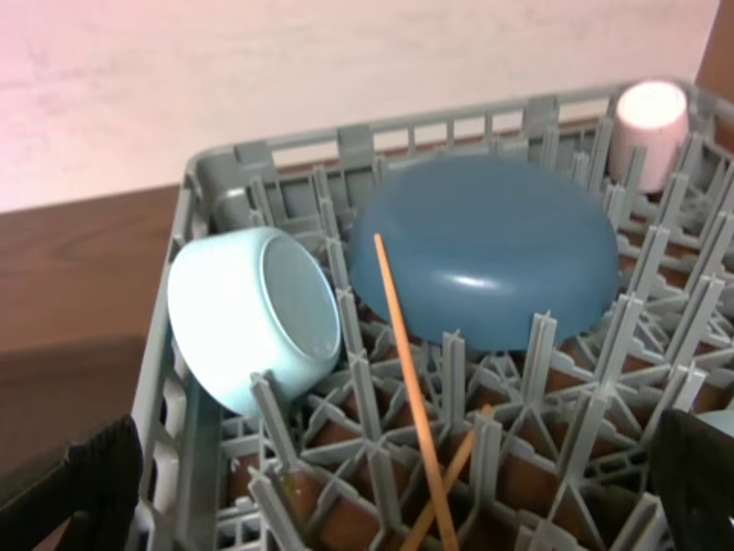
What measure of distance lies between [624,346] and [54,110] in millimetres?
594

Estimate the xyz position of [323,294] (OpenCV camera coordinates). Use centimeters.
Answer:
(-2.8, 1.3, 33.2)

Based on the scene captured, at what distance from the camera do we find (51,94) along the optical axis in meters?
0.538

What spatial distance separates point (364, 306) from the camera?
401mm

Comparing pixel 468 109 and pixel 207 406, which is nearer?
pixel 207 406

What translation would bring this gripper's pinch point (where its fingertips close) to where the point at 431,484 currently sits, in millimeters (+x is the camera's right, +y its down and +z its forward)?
(27, 72, 157)

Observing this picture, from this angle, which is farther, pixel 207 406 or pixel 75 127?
pixel 75 127

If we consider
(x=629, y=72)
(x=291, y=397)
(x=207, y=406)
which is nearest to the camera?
(x=291, y=397)

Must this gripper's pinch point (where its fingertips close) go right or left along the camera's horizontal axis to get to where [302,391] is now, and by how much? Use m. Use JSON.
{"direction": "left", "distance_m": 0.044}

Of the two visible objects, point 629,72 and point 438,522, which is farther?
point 629,72

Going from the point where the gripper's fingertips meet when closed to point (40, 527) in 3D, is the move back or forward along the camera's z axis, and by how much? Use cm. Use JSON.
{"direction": "back", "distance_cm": 2.8}

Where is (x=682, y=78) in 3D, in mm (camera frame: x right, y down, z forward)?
(425, -265, 634)

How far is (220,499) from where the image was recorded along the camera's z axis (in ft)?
0.974

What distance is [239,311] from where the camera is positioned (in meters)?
0.265

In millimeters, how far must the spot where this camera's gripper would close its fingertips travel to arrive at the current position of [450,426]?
228

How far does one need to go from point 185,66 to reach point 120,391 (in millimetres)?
347

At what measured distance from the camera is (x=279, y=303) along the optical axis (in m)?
0.278

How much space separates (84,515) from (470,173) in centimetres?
33.5

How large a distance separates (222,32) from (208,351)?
1.310ft

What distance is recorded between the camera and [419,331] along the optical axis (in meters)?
0.304

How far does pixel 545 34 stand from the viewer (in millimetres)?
573

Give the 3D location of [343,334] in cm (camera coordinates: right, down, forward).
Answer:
(-1.5, 3.9, 32.8)

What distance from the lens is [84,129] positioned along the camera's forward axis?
0.564 meters

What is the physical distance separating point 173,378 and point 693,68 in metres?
0.725

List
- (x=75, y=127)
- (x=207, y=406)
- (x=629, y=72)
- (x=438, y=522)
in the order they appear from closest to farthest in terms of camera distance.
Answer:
(x=438, y=522)
(x=207, y=406)
(x=75, y=127)
(x=629, y=72)

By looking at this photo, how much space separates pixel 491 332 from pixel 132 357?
28.5 cm

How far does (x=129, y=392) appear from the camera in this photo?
1.241 ft
